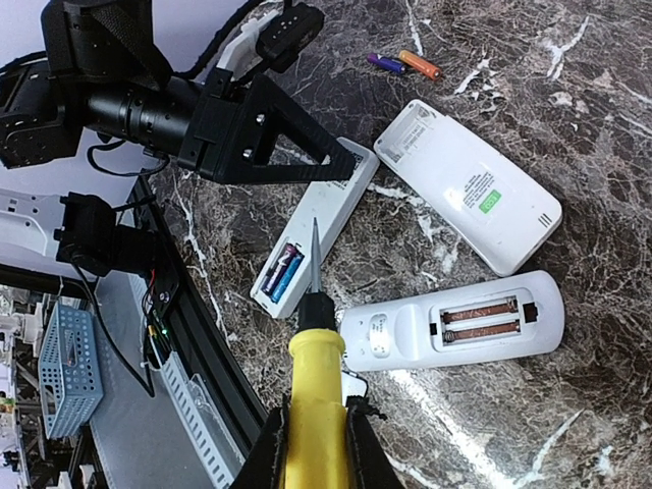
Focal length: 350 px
How far is the orange battery seen at 420,63 from the purple battery seen at 384,63? Give it in m. Digits only.
Answer: 0.035
How far is the spot at 183,40 from the yellow-handled screwdriver seen at 317,376? Give it in m. Digits only.
Answer: 0.582
How far is the spot at 582,448 from the spot at 443,147? Give it in m. Digits only.
Answer: 0.203
How far is the spot at 601,361 from the spot at 274,266? Give it in m. Digits only.
Answer: 0.239
How far is the spot at 129,326 from the spot at 304,371? Give it in m. Digits only.
Answer: 0.487
